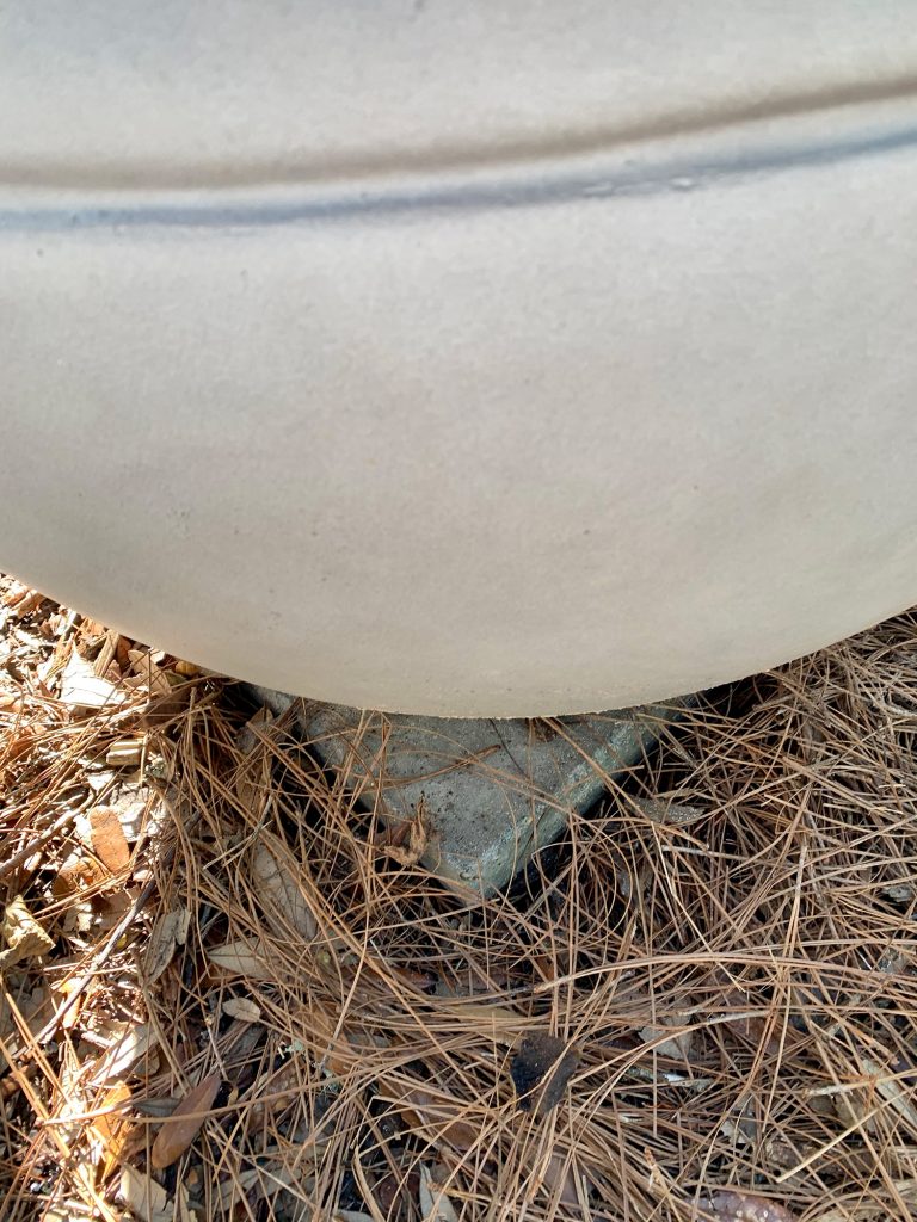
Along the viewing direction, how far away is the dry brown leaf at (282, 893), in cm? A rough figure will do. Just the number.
93
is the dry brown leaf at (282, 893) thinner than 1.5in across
yes
